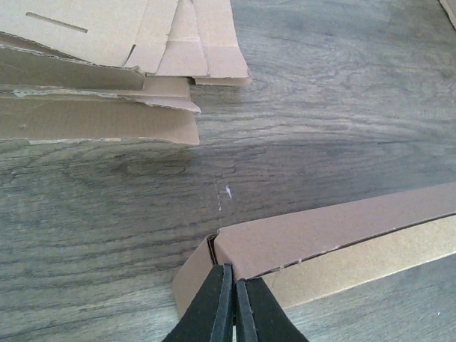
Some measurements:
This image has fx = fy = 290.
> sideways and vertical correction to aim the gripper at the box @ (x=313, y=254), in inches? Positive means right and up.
(1.0, 0.2)
